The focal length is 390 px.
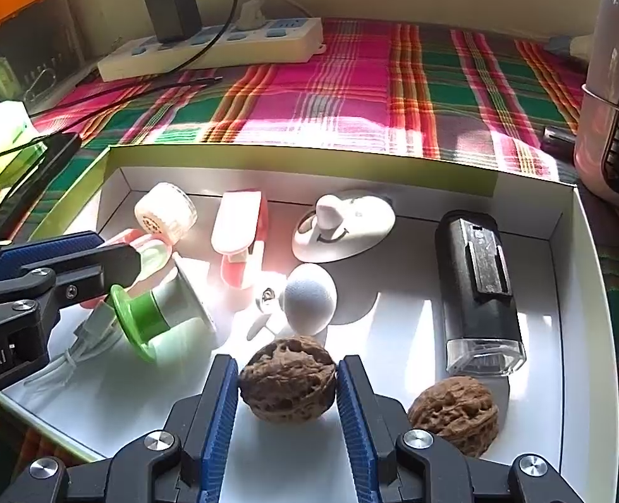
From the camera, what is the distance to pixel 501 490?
63mm

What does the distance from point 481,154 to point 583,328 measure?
13.3 centimetres

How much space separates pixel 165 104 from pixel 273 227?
20.3 cm

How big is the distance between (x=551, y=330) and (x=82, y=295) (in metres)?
0.182

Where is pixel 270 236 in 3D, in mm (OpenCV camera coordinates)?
(-18, -7, 182)

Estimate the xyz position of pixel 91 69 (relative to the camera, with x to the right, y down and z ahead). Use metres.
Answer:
(-0.302, -0.263, 0.445)

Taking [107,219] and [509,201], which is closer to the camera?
[509,201]

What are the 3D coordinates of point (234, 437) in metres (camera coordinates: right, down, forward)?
(-0.026, 0.065, 0.123)

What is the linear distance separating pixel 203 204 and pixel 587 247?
0.183m

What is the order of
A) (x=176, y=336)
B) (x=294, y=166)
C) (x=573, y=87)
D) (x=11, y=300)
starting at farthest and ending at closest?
(x=573, y=87), (x=294, y=166), (x=176, y=336), (x=11, y=300)

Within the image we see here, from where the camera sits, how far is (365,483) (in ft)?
0.245

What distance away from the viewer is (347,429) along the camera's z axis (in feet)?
0.325

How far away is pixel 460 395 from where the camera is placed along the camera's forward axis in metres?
0.102

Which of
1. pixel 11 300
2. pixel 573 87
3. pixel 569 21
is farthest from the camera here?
pixel 569 21

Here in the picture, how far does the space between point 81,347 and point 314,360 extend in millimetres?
101

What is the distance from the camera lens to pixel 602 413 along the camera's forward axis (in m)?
0.087

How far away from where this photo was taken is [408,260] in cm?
16.6

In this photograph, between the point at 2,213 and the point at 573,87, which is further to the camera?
the point at 573,87

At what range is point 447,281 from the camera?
14.4 centimetres

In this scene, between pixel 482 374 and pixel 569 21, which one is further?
pixel 569 21

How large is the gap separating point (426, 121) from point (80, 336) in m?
0.236

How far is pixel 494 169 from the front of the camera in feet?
0.486

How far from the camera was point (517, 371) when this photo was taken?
0.416ft
